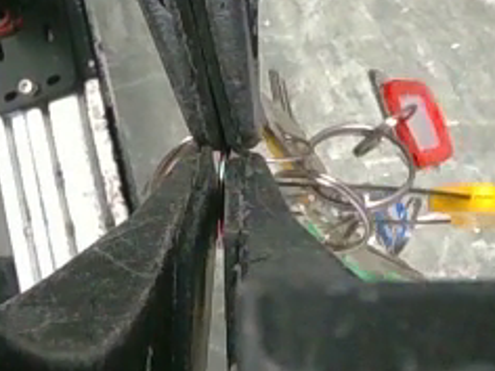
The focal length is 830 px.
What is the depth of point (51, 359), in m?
0.042
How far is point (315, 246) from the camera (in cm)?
9.7
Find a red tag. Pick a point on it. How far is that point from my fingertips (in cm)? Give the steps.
Where the fingertips would meet: pixel (239, 156), depth: about 14.9 cm
Red tag: pixel (420, 131), depth: about 49.5 cm
Forward = object depth - fingertip depth = 49.5 - 14.9 = 34.6 cm
Right of the fingertips: about 10.1 cm
Down from the fingertips: about 2.4 cm
Distance = sqrt(forward^2 + right^2 + down^2) = sqrt(34.6^2 + 10.1^2 + 2.4^2) = 36.1 cm
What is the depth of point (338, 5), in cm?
53.0
